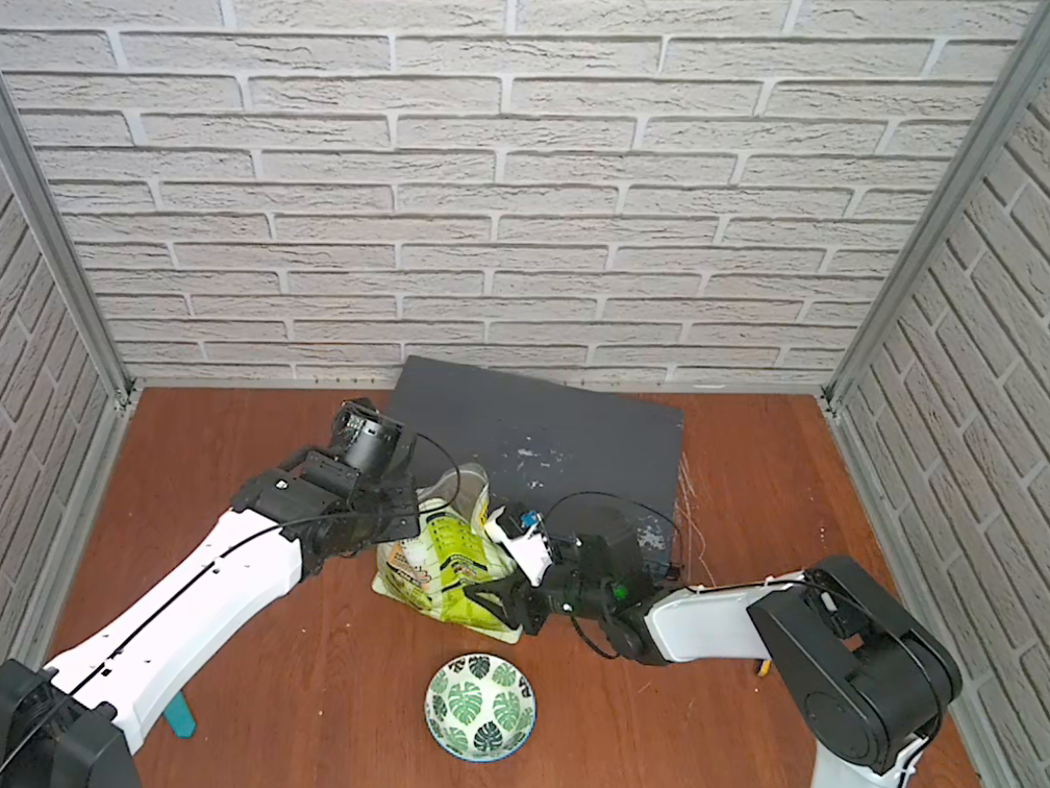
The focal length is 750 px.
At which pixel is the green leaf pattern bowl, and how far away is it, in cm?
(481, 708), 89.0 cm
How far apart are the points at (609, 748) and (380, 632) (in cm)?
30.8
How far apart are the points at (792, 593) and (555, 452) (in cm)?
56.5
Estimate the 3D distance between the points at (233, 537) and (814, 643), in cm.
41.6
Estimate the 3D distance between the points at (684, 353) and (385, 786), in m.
0.802
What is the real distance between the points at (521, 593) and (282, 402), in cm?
56.4
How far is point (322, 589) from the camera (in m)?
1.002
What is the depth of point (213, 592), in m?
0.509
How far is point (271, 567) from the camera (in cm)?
54.2
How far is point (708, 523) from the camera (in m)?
1.067
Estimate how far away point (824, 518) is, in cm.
107.9
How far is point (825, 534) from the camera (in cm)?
106.2
